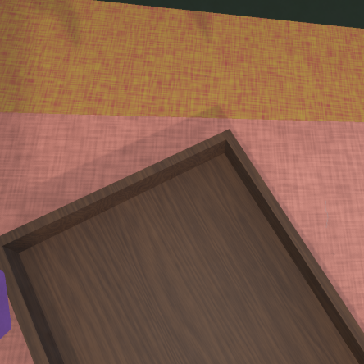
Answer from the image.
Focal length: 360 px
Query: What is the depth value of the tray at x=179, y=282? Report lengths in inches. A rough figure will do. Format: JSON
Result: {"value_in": 10}
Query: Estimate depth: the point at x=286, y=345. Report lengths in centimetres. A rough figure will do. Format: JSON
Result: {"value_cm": 23}
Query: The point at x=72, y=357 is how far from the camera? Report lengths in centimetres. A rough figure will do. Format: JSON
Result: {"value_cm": 24}
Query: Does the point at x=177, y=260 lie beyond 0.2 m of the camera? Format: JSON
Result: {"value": true}
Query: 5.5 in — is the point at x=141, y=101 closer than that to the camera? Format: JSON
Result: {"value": false}
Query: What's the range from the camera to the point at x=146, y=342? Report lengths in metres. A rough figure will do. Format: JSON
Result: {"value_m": 0.24}
